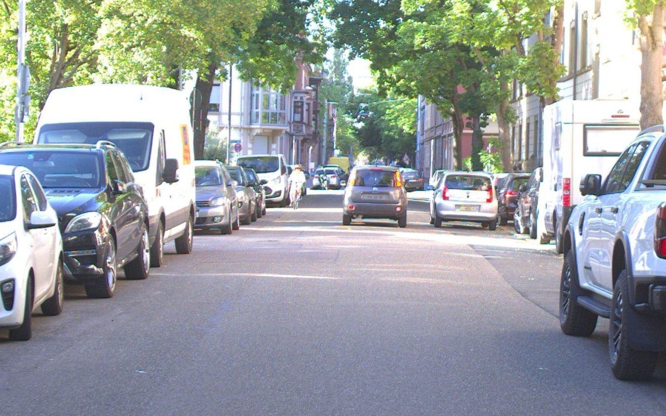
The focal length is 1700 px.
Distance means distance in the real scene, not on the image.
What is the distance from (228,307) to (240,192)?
1823cm

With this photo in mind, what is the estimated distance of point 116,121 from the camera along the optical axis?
82.9 feet

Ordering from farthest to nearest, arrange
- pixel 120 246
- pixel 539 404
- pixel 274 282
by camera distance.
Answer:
pixel 274 282, pixel 120 246, pixel 539 404

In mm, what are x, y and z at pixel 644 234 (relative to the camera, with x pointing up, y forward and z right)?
(-182, 11848, 2175)

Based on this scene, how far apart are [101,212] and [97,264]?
1.82 feet

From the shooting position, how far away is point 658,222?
1151 cm

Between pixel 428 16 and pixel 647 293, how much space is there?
195ft

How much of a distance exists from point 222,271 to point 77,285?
6.25 meters

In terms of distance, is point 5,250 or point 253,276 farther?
point 253,276

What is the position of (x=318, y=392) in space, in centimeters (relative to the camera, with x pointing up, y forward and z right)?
(-121, 1126, -10)

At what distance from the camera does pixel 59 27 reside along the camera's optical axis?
4079cm

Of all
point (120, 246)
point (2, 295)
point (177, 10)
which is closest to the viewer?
point (2, 295)

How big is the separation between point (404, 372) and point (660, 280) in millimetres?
2159

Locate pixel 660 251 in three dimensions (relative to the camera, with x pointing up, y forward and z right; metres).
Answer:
(-0.29, 11.32, 2.18)

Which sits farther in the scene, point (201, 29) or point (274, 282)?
point (201, 29)

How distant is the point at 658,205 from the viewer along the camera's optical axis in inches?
460

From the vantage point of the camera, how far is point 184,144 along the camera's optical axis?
2562 centimetres

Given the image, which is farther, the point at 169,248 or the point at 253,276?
the point at 169,248

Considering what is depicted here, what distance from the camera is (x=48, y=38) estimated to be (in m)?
42.2

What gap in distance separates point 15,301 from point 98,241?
4539 mm

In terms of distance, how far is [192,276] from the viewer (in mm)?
22220

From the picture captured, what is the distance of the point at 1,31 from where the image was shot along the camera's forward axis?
1648 inches

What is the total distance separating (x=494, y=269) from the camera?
25470mm
